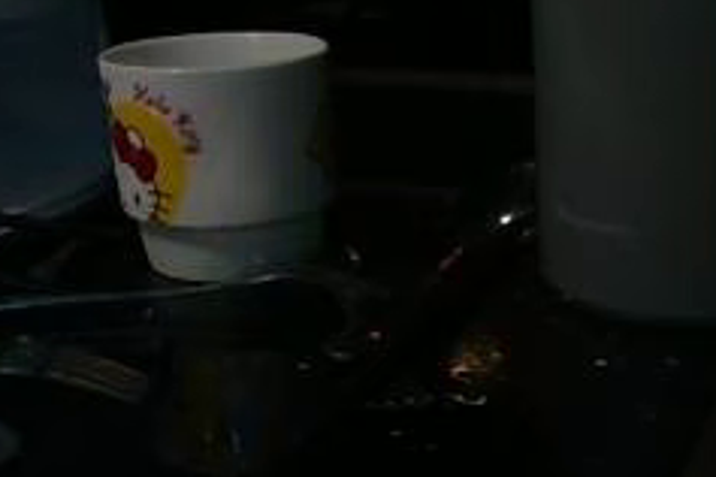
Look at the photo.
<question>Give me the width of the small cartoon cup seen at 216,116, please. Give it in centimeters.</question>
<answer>8 cm.</answer>
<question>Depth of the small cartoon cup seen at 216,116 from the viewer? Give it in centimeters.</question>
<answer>44 cm.</answer>
